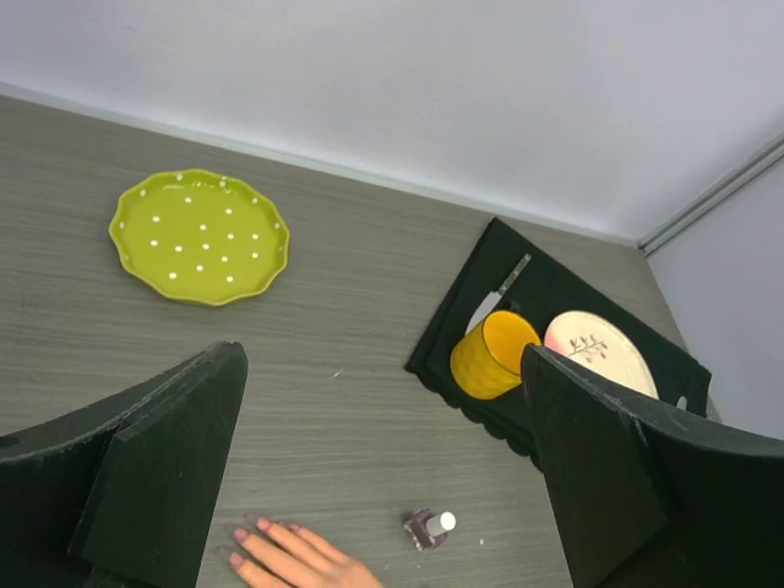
<question>From fingertips to the nails at pixel (243, 535), what's the distance? (Unit: m) Digits only.</question>
<answer>0.353</answer>
